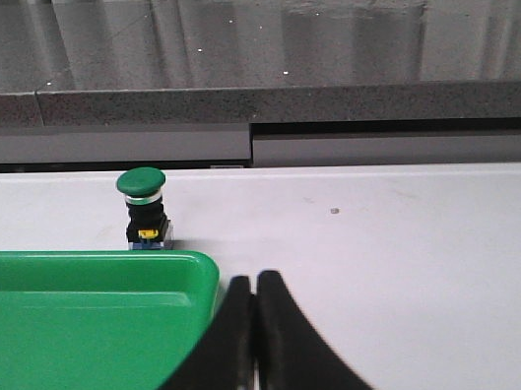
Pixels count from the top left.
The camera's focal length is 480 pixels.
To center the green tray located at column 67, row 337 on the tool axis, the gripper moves 13.2 centimeters left and 15.2 centimeters down.
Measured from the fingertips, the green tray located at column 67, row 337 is 27.1 centimeters away.
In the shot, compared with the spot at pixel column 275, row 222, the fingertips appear lower.
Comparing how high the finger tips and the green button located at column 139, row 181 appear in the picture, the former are lower.
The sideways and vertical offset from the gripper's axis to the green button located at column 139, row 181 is 9.2 centimeters left and 6.4 centimeters down.
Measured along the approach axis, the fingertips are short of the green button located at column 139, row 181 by 25.4 centimeters.
